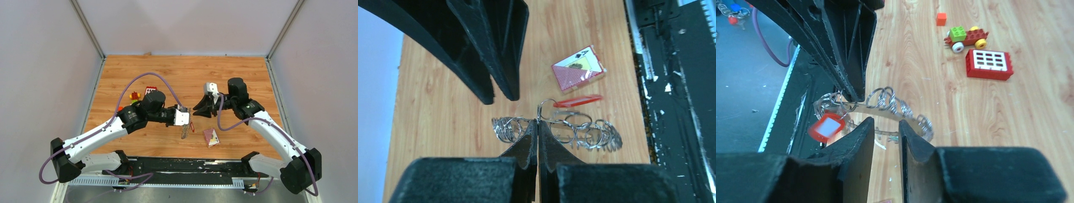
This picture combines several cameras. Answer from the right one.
Operator: Tell me the along-axis distance from the gripper's tips to the brick toy car near (965, 36).
Robot: ~13.2 inches
Operator: Am I to the right of the brick toy car near (965, 36), meaning I should slide left? (yes/no)
Robot: no
